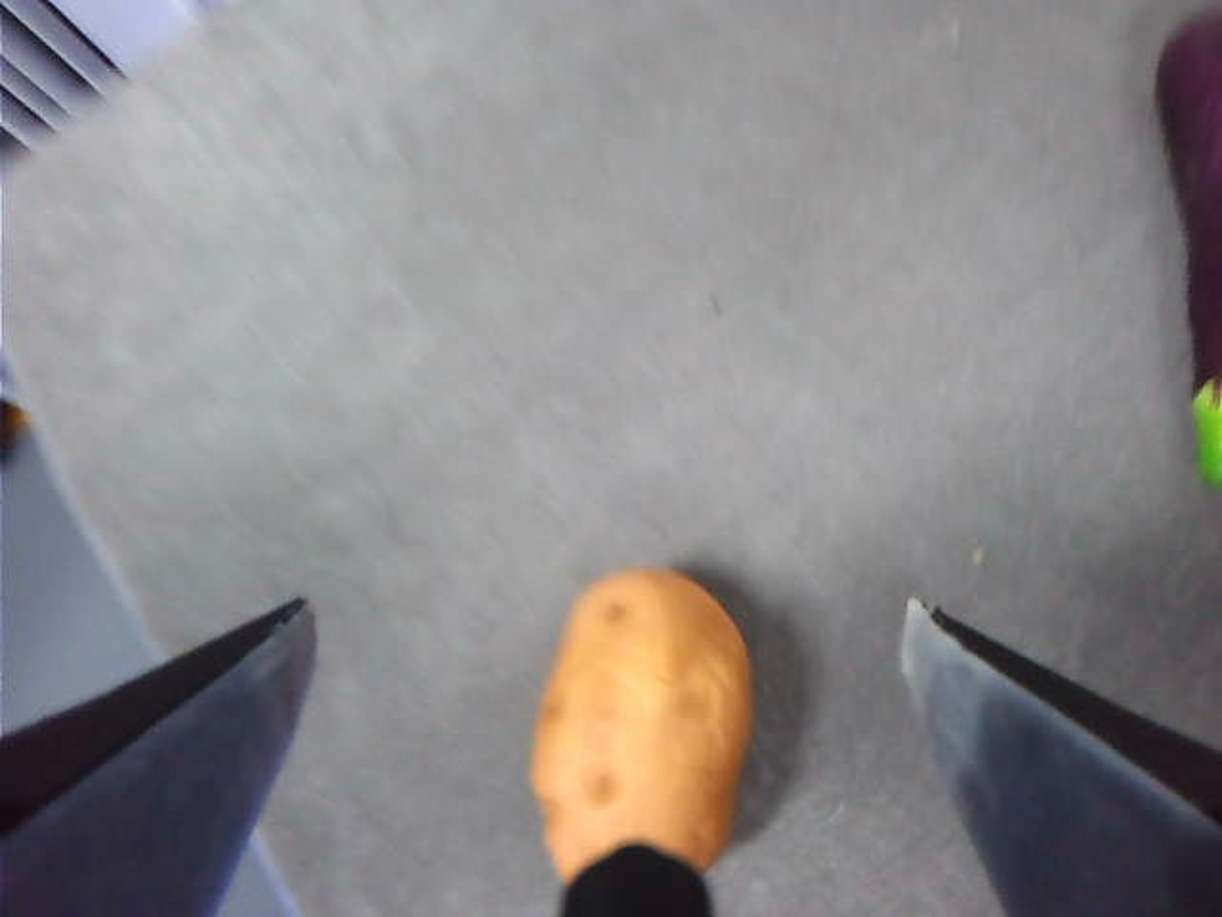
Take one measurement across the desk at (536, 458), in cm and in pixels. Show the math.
Real size ≈ 43.0 cm
Edges: (48, 458), (1186, 458)
Size in the image = 1186 − 48 = 1138 px
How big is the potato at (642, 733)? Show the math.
Real size ≈ 7.4 cm
Edges: (630, 841), (661, 569)
Size in the image = √((661 − 630)² + (841 − 569)²) = 274 px
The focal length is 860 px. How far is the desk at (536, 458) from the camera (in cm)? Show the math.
Distance from the camera = focal length × real size / size in the image = 860 × 43.0 / 1138 = 32.5 cm
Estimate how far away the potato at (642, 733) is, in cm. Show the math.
Distance from the camera = focal length × real size / size in the image = 860 × 7.4 / 274 = 23.2 cm
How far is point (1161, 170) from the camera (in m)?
0.292
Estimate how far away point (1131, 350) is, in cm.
27.7
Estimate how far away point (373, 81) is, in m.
0.390
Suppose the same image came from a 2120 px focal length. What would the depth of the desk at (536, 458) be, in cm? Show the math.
Distance from the camera = focal length × real size / size in the image = 2120 × 43.0 / 1138 = 80.1 cm
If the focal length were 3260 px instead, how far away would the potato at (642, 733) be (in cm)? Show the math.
Distance from the camera = focal length × real size / size in the image = 3260 × 7.4 / 274 = 88.0 cm
